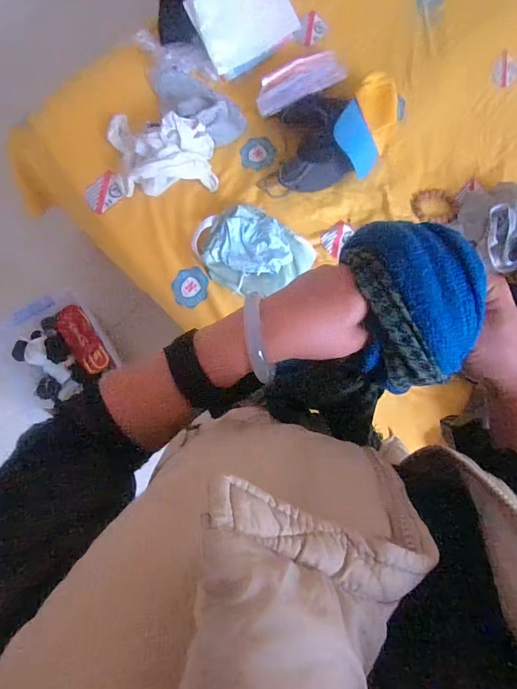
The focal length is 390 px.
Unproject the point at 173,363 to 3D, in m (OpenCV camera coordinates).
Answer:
(-0.064, 0.014, 0.291)

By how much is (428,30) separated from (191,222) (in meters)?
0.91

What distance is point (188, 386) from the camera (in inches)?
11.66

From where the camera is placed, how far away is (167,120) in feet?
2.62

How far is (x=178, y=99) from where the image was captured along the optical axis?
87.6 cm

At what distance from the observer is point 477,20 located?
4.162ft

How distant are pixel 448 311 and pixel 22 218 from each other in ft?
4.84

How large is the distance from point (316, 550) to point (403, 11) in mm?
1434

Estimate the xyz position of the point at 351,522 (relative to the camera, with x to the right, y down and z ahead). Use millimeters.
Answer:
(49, 93, 202)

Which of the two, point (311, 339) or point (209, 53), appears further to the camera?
point (209, 53)

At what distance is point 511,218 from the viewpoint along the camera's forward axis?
0.83 metres

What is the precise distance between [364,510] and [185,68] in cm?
99.0

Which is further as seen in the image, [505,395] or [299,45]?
[299,45]

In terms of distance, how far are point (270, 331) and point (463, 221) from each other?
815 millimetres

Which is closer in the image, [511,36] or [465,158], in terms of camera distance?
[465,158]

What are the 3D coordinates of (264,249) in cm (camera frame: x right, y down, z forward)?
(1.2, -20.0, 81.2)

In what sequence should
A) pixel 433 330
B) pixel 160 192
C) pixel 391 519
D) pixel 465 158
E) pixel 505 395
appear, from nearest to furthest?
pixel 391 519 < pixel 433 330 < pixel 505 395 < pixel 160 192 < pixel 465 158

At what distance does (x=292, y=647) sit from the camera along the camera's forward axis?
103mm

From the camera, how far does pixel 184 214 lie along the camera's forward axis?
0.83 m

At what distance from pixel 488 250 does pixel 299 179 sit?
0.45 metres

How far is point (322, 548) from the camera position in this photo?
0.464ft

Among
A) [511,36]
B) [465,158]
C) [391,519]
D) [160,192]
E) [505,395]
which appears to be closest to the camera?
[391,519]

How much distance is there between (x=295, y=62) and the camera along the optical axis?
860mm
